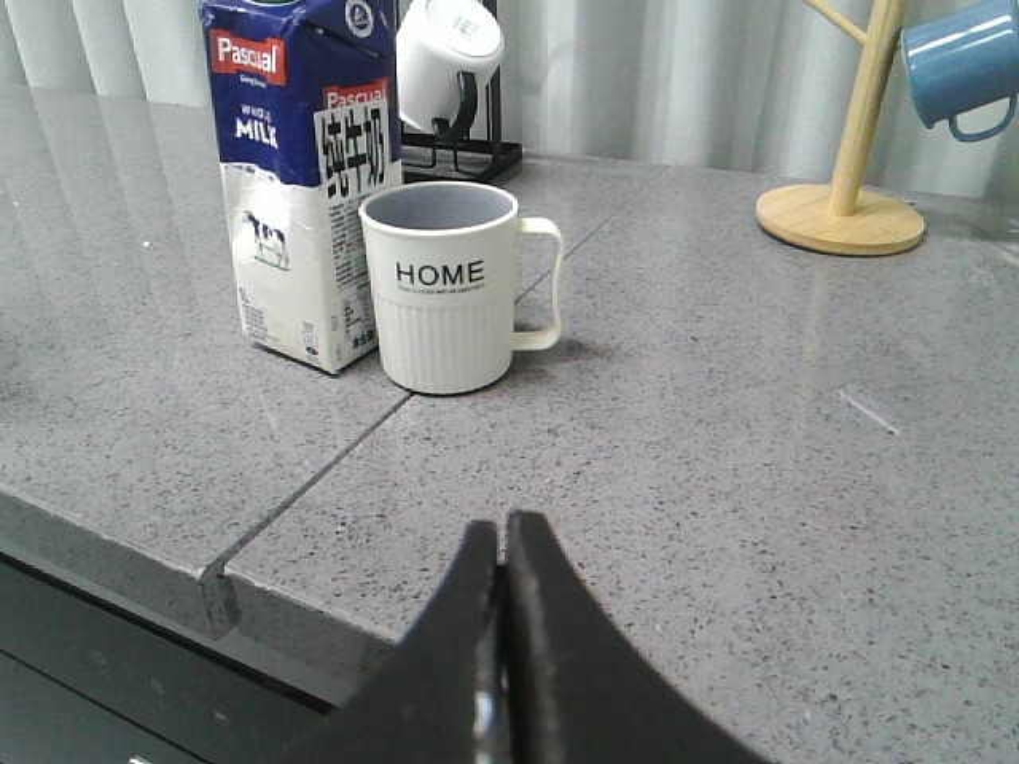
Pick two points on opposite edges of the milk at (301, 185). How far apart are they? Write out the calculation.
Physical span ≈ 9.3 cm
Endpoints: (223, 188), (400, 183)
Span in pixels = √((400 - 223)² + (188 - 183)²) = 177 px
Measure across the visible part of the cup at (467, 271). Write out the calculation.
Physical span ≈ 11.6 cm
Endpoints: (454, 182), (484, 386)
Span in pixels = √((484 - 454)² + (386 - 182)²) = 206 px
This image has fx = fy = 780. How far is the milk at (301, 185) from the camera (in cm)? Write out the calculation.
Distance from the camera = focal length · physical span / span in pixels = 780 · 9.3 / 177 = 41.0 cm
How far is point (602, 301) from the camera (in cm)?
52.6
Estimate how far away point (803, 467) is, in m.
0.369
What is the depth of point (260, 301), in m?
0.448
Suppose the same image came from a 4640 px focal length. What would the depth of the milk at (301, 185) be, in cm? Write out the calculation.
Distance from the camera = focal length · physical span / span in pixels = 4640 · 9.3 / 177 = 243.8 cm
